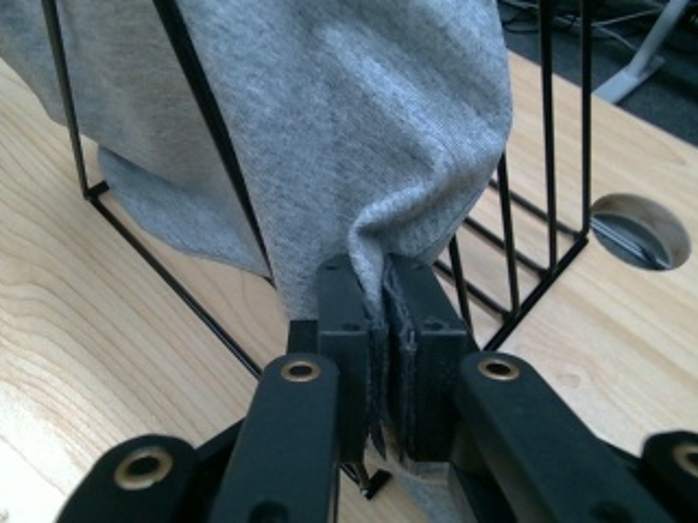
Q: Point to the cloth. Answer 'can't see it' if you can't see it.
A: (360, 118)
